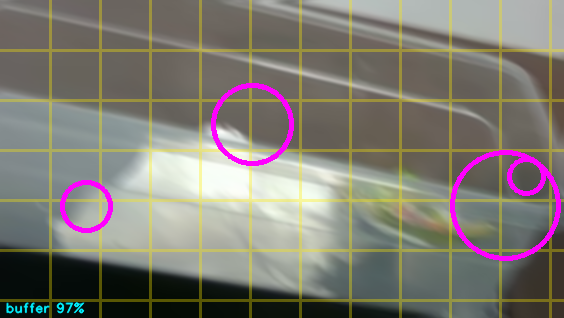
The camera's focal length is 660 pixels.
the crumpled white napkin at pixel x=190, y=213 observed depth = 259 mm.
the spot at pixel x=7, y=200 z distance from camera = 266 mm.
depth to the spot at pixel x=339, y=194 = 240 mm.
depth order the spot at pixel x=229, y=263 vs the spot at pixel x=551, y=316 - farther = The spot at pixel x=551, y=316.
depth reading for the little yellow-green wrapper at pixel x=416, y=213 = 240 mm.
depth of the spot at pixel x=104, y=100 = 381 mm.
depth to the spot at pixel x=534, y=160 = 276 mm.
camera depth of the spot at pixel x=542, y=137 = 276 mm.
